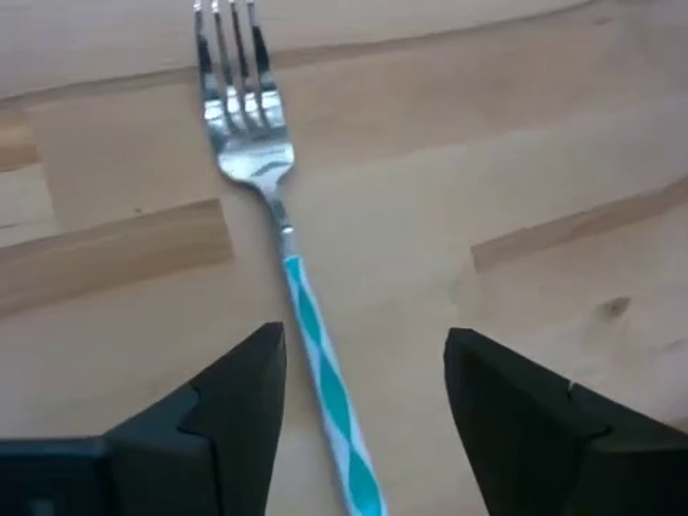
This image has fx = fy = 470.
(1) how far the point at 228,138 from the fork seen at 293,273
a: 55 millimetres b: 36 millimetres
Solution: a
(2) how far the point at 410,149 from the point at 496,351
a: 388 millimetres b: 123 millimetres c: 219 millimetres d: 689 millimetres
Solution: b
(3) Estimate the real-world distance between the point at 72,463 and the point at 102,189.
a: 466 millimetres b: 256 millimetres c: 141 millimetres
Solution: c
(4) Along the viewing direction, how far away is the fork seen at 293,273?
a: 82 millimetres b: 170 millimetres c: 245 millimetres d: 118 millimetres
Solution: b
